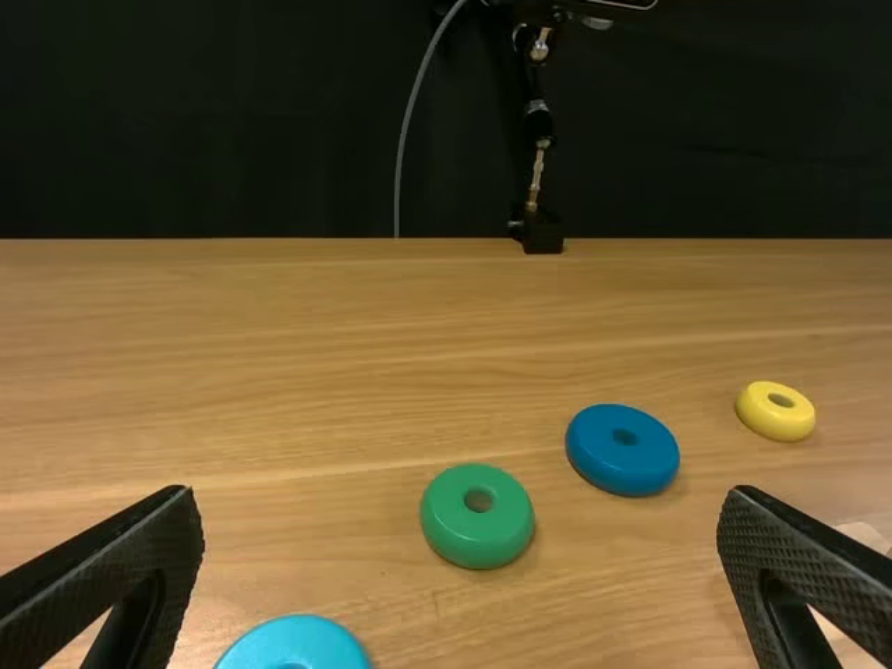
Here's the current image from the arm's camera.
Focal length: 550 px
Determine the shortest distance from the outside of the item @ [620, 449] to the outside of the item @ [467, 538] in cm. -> 4.9 centimetres.
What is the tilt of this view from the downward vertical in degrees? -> 59 degrees.
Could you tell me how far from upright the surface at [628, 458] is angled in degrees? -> 89 degrees.
